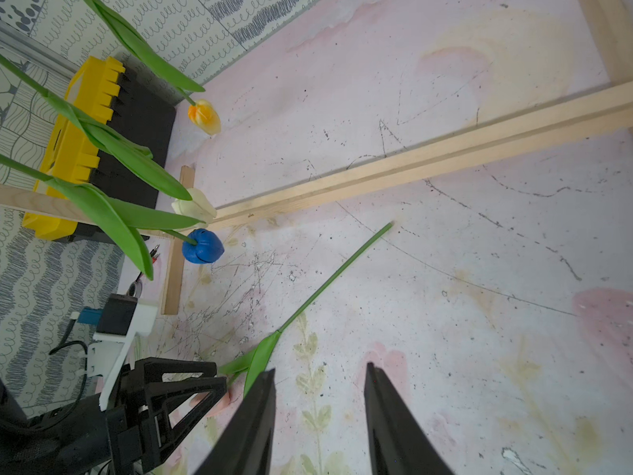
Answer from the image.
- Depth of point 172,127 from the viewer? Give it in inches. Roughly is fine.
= 26
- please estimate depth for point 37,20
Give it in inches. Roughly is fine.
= 21
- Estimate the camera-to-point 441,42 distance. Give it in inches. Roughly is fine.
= 12
